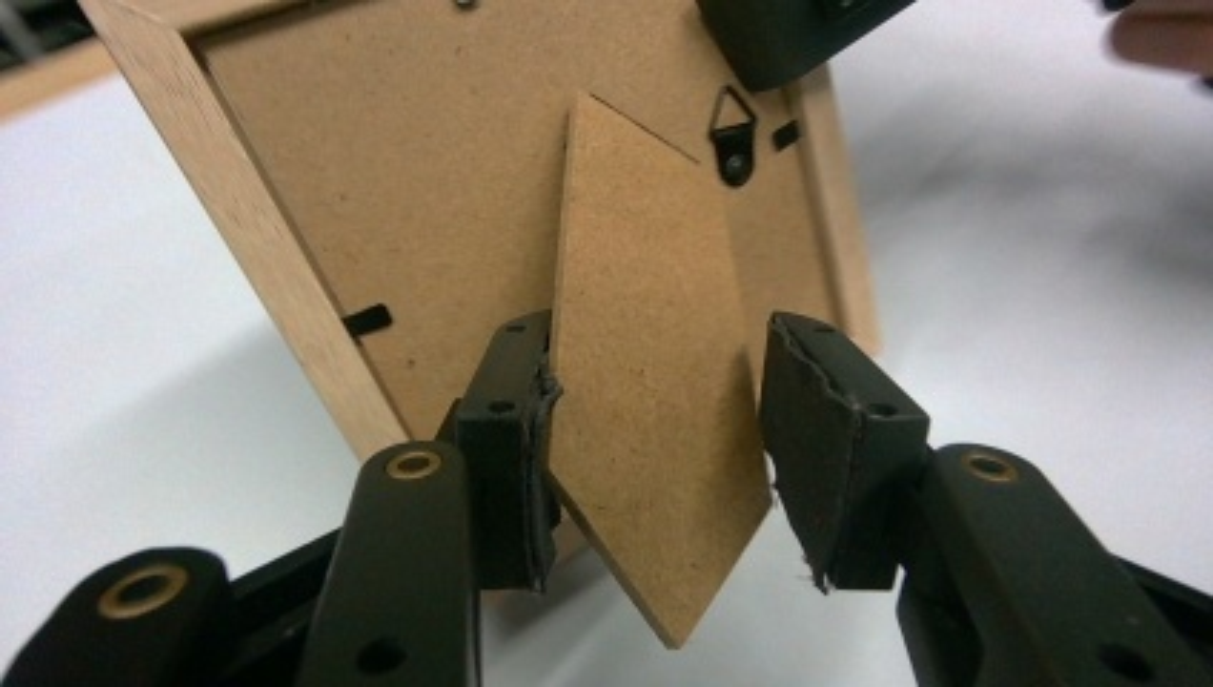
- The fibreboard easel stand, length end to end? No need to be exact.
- 0.08 metres
